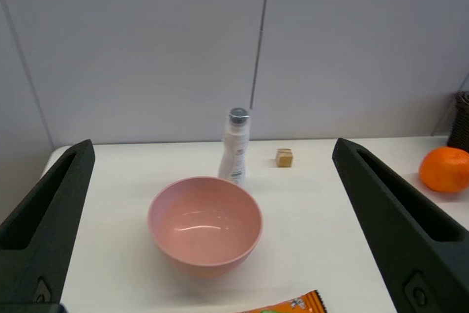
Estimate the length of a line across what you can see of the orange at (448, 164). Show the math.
Physical span ≈ 7.5 cm
Edges: (443, 192), (452, 147)
Span in pixels = √((452 − 443)² + (192 − 147)²) = 46 px
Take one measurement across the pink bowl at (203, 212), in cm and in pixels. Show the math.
Physical span ≈ 13.7 cm
Edges: (170, 257), (240, 188)
Span in pixels = √((240 − 170)² + (257 − 188)²) = 98 px
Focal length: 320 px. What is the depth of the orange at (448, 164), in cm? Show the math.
Depth = focal length × physical span ÷ span in pixels = 320 × 7.5 ÷ 46 = 52.2 cm
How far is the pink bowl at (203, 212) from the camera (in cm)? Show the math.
Depth = focal length × physical span ÷ span in pixels = 320 × 13.7 ÷ 98 = 44.7 cm
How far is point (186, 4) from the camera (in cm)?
49.3
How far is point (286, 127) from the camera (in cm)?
65.2
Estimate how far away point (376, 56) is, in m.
0.561
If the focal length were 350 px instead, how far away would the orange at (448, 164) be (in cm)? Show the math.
Depth = focal length × physical span ÷ span in pixels = 350 × 7.5 ÷ 46 = 57.1 cm
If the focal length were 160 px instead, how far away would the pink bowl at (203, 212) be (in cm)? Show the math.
Depth = focal length × physical span ÷ span in pixels = 160 × 13.7 ÷ 98 = 22.4 cm
